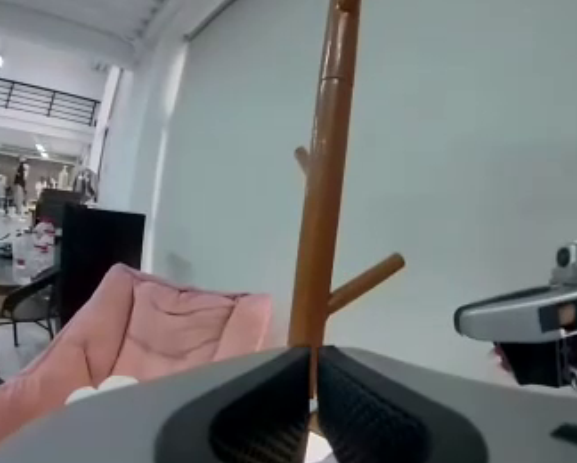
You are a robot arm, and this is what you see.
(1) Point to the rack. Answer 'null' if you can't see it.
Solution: [330, 120]
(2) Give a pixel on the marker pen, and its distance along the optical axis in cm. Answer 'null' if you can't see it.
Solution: null
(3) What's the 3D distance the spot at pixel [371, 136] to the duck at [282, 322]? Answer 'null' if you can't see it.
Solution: null
